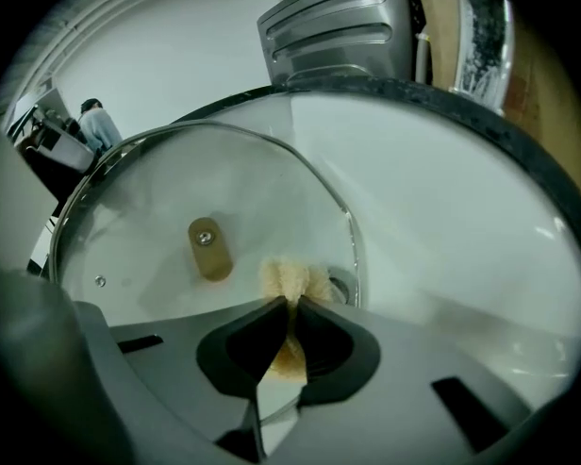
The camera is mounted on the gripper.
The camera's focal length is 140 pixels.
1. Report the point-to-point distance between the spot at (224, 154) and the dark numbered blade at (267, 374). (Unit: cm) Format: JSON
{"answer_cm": null}
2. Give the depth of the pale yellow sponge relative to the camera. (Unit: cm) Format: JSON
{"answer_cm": 11.1}
